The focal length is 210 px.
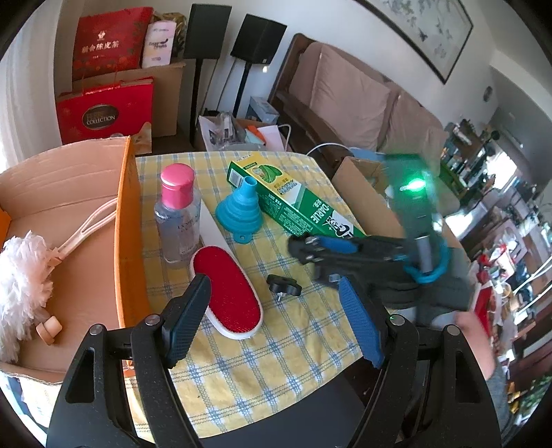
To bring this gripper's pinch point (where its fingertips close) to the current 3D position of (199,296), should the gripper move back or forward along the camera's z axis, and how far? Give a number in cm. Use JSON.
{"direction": "back", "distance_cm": 3.9}

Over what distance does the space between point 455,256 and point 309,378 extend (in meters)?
0.185

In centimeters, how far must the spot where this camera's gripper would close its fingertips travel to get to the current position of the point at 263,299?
11.7

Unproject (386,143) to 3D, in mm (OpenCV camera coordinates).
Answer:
(753, -525, 1209)

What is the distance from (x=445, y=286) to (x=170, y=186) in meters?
0.201

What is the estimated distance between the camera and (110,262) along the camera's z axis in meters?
0.190

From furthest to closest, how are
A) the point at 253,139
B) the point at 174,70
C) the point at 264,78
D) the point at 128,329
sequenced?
the point at 264,78
the point at 253,139
the point at 174,70
the point at 128,329

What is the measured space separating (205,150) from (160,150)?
0.162 metres

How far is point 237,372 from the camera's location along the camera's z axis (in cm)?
16.9

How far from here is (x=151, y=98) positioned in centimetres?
44.1

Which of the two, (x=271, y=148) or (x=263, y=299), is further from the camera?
(x=271, y=148)

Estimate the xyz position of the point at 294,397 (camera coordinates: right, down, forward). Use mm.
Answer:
(21, 183, 165)

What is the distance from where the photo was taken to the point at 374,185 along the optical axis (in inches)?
21.28

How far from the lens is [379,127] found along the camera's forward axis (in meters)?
1.049

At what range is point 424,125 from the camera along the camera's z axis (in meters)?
1.264

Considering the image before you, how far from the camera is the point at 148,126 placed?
19.94 inches

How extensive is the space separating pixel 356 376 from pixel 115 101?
2.540 ft

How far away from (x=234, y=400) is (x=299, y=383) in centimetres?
7.1

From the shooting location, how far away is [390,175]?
12.0cm

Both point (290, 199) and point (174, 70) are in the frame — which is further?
point (174, 70)

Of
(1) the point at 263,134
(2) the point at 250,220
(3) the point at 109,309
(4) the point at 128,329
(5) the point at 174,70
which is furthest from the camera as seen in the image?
(1) the point at 263,134

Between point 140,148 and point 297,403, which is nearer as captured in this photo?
point 297,403

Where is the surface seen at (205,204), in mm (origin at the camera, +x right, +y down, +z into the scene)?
(-98, -25, 294)

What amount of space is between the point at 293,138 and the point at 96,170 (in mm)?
731

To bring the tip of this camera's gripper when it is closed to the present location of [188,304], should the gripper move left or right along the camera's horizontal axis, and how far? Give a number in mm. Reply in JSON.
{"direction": "left", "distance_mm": 36}

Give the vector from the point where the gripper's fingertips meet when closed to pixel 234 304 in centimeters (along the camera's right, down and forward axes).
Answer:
(-3.8, 4.6, 6.4)

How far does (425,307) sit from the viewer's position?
106 mm
